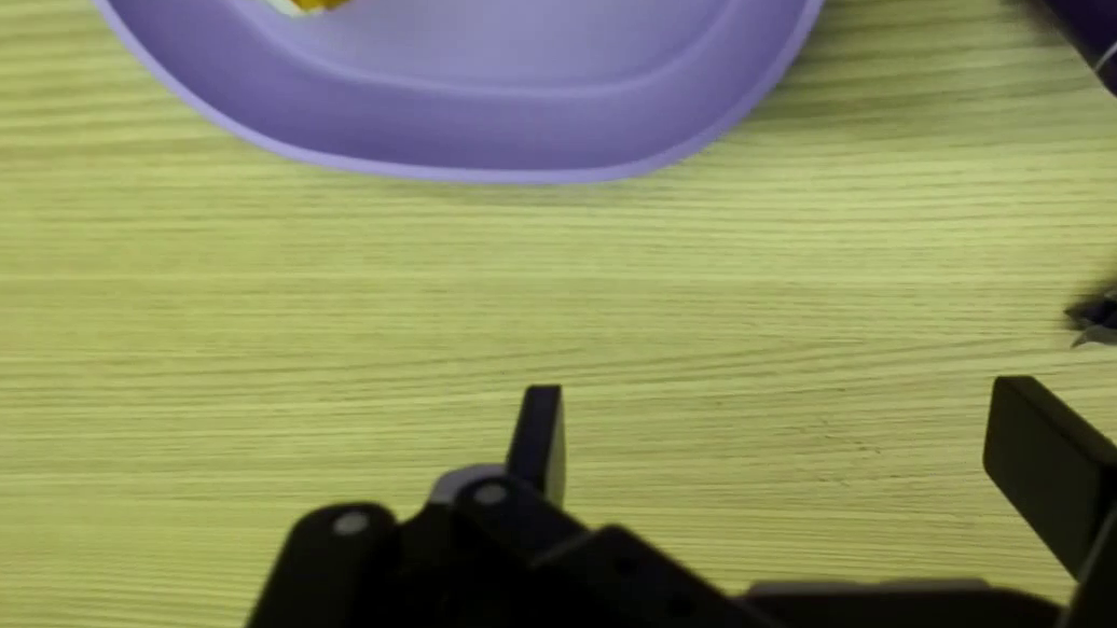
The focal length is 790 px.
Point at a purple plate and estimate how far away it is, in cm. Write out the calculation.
Location: (522, 61)
Endpoints: (146, 64), (788, 64)
Span in pixels = 788 - 146 = 642 px
Actual span ≈ 16.5 cm
Distance = focal length × actual span / span in pixels = 790 × 16.5 / 642 = 20.3 cm
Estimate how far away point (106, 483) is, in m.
0.347
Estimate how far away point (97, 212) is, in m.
0.270
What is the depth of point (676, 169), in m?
0.239
